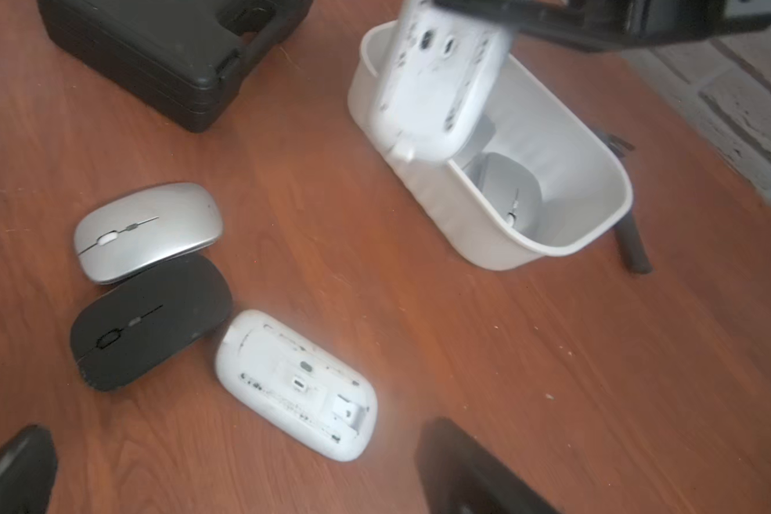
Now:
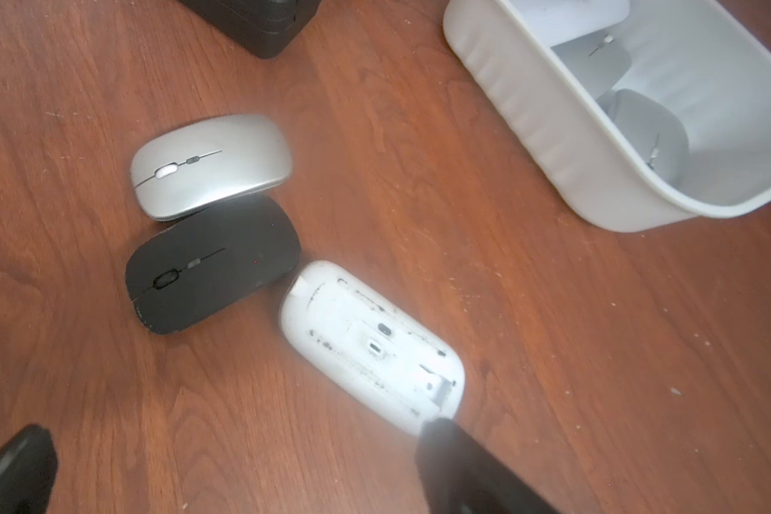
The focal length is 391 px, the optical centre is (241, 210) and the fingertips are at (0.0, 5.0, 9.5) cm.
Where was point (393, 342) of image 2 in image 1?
[314, 377]
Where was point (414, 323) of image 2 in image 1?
[332, 359]
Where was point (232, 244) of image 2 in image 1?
[169, 301]
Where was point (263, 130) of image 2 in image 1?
[196, 196]
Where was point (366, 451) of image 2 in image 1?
[298, 481]
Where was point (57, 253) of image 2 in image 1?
[2, 322]
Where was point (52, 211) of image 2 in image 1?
out of view
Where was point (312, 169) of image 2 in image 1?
[241, 228]
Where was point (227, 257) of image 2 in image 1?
[165, 313]
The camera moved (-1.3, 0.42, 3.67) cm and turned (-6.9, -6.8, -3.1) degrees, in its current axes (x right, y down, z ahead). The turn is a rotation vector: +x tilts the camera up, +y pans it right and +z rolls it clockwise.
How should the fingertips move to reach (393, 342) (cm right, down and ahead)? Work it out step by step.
In image 1: (314, 377)
Lens distortion: small
Corrected for the turn = (314, 377) rotated by (6.9, 6.8, 3.1) degrees = (351, 332)
Parallax in x = 351 - 393 = -42 px
Pixels from centre = 351 - 241 = 110 px
Depth = (focal length * move right - pixels from centre * move ahead) / parallax = (391 * (-1.3) - 110 * 3.67) / (-42) = (-508.3 - 403.7) / (-42) = -912 / (-42) = 21.7 cm
Right of the camera ~ 8.4 cm
Down from the camera ~ 6.8 cm
Offset = (right, down, depth) - fingertips = (8.4, 6.8, 21.7) - (0.0, 5.0, 9.5) = (8.4, 1.8, 12.2) cm
Between the fingers? no
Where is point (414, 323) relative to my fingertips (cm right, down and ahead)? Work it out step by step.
In image 1: (332, 359)
Lens distortion: small
Corrected for the turn = (332, 359) rotated by (6.9, 6.8, 3.1) degrees = (371, 317)
Parallax in x = 371 - 414 = -43 px
Pixels from centre = 371 - 241 = 130 px
Depth = (focal length * move right - pixels from centre * move ahead) / parallax = (391 * (-1.3) - 130 * 3.67) / (-43) = (-508.3 - 477.1) / (-43) = -985.4 / (-43) = 22.9 cm
Right of the camera ~ 10.1 cm
Down from the camera ~ 6.2 cm
Offset = (right, down, depth) - fingertips = (10.1, 6.2, 22.9) - (0.0, 5.0, 9.5) = (10.1, 1.2, 13.4) cm
Between the fingers? no
